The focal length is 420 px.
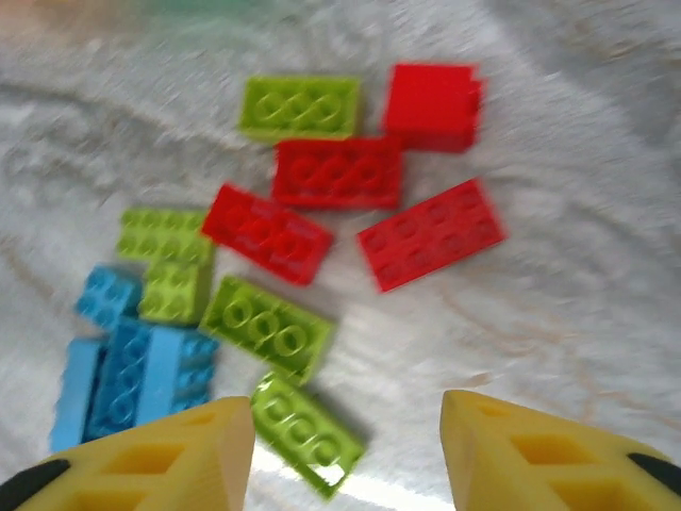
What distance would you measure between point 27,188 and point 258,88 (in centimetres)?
19.5

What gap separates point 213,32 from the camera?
26.2 cm

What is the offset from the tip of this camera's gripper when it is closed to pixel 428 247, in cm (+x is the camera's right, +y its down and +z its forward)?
(3.9, -3.9, 10.0)

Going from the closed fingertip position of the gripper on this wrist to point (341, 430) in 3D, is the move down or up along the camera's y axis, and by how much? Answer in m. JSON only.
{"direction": "down", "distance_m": 0.050}

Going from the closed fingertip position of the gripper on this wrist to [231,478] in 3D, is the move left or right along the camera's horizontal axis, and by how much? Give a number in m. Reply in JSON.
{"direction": "left", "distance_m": 0.022}

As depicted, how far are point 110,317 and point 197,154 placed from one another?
109 millimetres

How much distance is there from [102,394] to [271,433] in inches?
3.89

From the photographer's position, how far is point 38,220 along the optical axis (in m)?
0.28

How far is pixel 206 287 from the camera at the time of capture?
0.777ft

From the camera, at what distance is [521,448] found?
0.07 metres

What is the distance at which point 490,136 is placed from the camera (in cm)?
20.9

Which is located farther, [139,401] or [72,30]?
[72,30]

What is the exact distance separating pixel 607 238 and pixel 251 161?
190mm

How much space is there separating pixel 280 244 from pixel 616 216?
0.16 m

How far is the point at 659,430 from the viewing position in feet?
0.58

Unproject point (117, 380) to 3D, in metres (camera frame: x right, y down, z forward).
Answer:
(-0.125, 0.070, 0.230)

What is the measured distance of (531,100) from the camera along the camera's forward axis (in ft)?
0.67

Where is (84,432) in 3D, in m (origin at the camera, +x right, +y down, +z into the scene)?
(-0.140, 0.096, 0.223)

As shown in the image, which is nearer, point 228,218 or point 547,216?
point 547,216

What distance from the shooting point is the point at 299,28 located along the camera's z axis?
0.24 m

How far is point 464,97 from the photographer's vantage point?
18.3cm

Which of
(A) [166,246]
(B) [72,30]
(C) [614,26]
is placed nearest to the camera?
(C) [614,26]

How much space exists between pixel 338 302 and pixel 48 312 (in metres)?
0.20

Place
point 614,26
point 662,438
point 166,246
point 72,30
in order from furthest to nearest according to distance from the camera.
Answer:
point 72,30 → point 166,246 → point 614,26 → point 662,438

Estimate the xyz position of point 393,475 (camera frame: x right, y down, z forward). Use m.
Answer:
(0.025, 0.109, 0.205)

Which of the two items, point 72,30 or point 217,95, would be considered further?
point 72,30

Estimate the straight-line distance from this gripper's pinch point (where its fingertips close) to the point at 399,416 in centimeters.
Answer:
12.6
